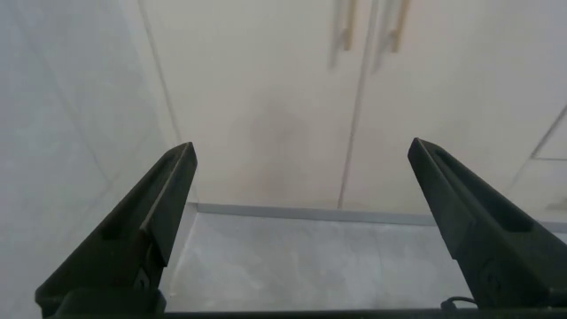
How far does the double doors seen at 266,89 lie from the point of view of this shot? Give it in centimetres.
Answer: Looks like 57.8 cm.
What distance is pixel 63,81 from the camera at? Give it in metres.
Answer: Somewhere near 0.392 m.
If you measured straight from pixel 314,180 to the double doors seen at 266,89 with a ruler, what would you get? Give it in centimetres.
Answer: That's roughly 26.7 cm.
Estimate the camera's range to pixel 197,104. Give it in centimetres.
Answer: Pixel 197,104 sits about 61.0 cm away.
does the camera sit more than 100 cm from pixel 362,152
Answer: No
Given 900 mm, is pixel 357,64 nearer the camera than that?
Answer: Yes
